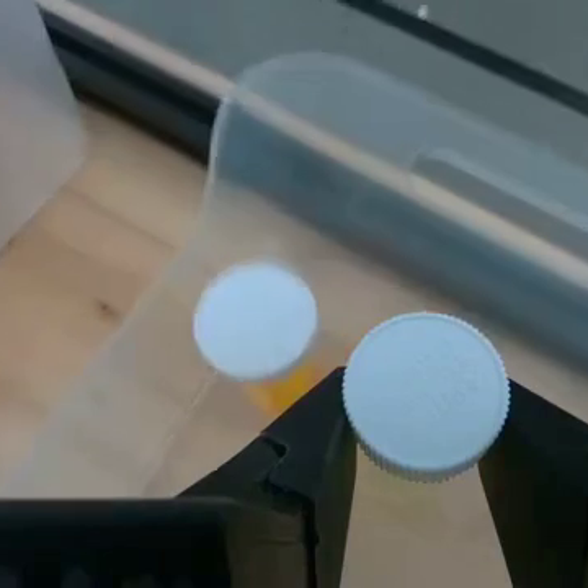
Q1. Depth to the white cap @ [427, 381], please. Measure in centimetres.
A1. 8.5 centimetres

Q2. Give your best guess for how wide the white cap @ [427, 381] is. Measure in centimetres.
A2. 2.6 centimetres

